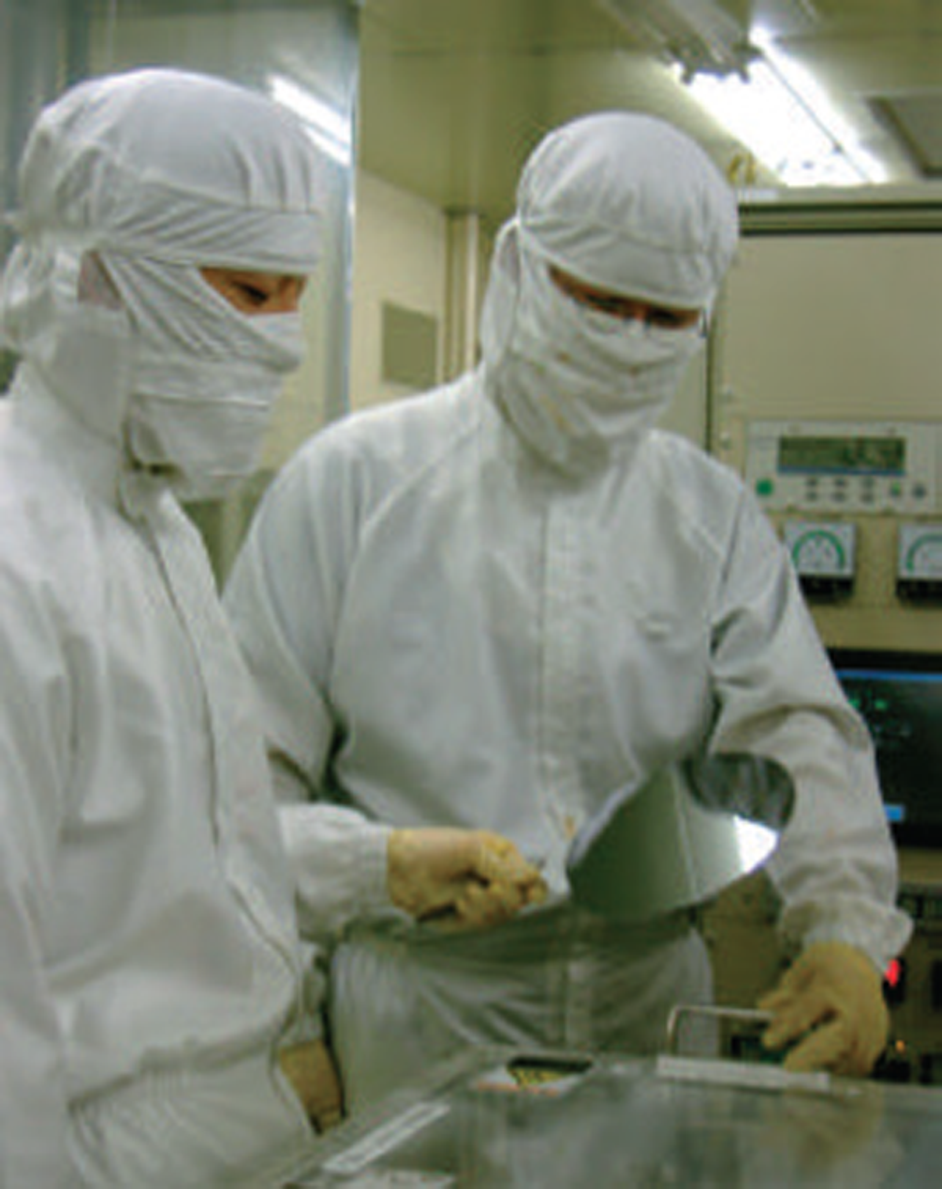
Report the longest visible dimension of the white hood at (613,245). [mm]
345 millimetres
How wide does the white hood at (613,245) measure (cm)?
21.2 centimetres
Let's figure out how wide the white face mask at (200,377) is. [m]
0.185 metres
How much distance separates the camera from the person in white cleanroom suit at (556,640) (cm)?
245.5 centimetres
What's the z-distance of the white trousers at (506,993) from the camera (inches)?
96.2 inches
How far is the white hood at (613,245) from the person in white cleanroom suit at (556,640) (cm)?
38.7 centimetres
